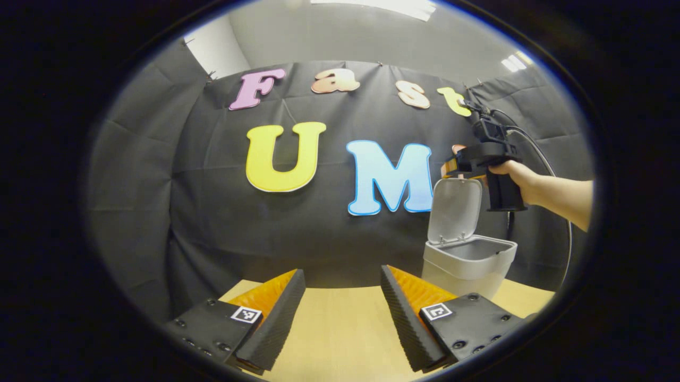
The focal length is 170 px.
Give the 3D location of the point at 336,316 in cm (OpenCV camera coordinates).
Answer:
(-0.9, 47.9, 44.4)

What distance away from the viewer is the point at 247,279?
65.2 centimetres

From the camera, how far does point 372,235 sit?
692 mm

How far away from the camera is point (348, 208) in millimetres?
696

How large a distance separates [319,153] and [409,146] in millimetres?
438

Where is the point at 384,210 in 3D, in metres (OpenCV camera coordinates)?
(0.196, 0.079, 0.703)

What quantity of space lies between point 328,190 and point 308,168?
13.4 centimetres

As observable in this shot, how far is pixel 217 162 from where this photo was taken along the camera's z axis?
680 mm

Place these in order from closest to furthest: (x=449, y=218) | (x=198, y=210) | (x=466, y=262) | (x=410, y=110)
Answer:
(x=466, y=262), (x=449, y=218), (x=198, y=210), (x=410, y=110)

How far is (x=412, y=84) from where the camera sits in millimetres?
821

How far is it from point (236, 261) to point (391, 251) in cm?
73.0

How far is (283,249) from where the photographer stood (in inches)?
26.27

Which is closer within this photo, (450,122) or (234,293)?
(234,293)

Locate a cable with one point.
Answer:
[540,153]

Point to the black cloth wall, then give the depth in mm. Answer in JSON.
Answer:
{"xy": [212, 201], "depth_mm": 659}

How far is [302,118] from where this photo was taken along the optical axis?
75.5 cm

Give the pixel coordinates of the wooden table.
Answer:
(340, 334)

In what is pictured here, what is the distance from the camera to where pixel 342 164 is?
0.721m

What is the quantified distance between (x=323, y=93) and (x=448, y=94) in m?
0.895

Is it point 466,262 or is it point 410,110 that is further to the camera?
point 410,110

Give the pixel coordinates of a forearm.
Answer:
(563, 196)

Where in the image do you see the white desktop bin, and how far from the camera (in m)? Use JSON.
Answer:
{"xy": [470, 262], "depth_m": 0.249}
